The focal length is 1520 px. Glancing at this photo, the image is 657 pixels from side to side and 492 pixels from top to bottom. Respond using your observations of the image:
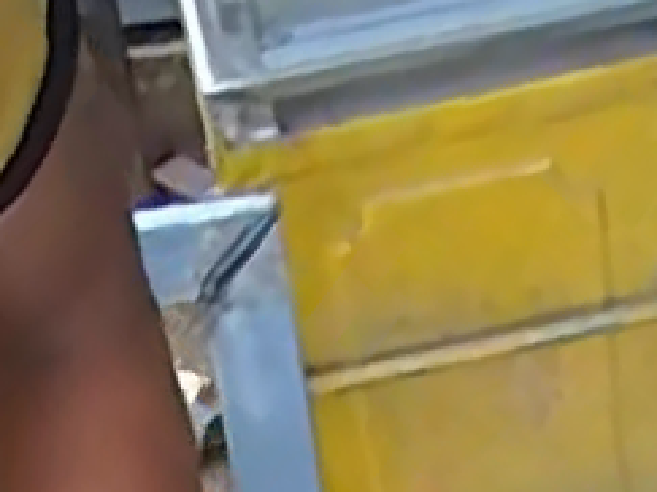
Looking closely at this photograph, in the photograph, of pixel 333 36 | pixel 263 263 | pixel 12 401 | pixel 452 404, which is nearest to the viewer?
pixel 12 401

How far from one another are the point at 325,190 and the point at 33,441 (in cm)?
83.6

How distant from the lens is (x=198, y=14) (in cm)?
122.5

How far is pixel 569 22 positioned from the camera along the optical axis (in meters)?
1.237

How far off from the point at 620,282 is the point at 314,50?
35.3 cm

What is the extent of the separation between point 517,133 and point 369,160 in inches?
4.96

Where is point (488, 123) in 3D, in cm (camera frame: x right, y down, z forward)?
(13.2, -10.2, 125.6)

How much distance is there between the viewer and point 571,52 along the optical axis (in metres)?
1.233

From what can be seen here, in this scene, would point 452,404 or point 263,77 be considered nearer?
point 263,77

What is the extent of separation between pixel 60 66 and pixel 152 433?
0.120m

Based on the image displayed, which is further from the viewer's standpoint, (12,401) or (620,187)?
(620,187)

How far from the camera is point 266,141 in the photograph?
1.244 metres

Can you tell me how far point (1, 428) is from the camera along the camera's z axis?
459mm

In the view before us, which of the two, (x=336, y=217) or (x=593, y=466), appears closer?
(x=336, y=217)

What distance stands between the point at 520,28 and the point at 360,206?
0.197 m

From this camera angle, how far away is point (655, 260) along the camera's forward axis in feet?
4.309

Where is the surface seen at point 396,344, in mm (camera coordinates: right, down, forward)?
(59, 86, 1319)

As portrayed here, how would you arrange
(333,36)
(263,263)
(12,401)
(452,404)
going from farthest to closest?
(452,404) → (333,36) → (263,263) → (12,401)

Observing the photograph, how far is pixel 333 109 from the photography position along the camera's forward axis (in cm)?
121.3

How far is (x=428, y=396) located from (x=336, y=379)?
0.296ft

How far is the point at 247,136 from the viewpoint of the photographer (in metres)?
1.245

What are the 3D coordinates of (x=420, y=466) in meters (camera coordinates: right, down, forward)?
(0.085, 0.204, 1.395)

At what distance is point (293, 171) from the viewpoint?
1.271 meters
